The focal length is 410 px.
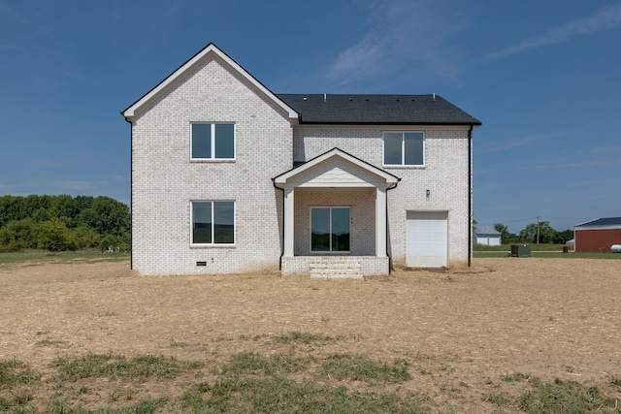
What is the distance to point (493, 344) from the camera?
22.9 ft

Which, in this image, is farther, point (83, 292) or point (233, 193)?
point (233, 193)

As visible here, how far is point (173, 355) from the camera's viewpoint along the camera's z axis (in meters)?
6.39

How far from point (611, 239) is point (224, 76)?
53827mm

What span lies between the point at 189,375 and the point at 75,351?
98.7 inches

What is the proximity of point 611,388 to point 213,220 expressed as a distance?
565 inches

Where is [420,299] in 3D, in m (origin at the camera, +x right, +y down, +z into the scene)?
(3.07, 2.57, 11.41)

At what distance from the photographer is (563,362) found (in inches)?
240

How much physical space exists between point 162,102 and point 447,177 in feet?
42.1

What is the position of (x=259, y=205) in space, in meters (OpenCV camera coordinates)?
(-2.13, -0.08, 17.06)

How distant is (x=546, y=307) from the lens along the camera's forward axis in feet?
33.3

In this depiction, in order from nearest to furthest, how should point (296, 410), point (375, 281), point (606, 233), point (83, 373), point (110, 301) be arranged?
point (296, 410) < point (83, 373) < point (110, 301) < point (375, 281) < point (606, 233)

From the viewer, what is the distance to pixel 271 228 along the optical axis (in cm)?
1706

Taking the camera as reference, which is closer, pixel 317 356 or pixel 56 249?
pixel 317 356

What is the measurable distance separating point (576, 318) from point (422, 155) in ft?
35.0

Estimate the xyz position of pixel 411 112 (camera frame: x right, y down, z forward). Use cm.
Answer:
(474, -440, 1911)

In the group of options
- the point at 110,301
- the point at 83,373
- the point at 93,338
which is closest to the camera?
the point at 83,373

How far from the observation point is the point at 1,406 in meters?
4.52

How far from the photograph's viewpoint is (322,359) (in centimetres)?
616

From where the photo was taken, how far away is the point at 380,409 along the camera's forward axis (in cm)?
441

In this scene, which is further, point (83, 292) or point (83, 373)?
point (83, 292)

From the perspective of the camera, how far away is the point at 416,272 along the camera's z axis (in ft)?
56.0

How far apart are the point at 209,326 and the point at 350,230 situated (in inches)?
420
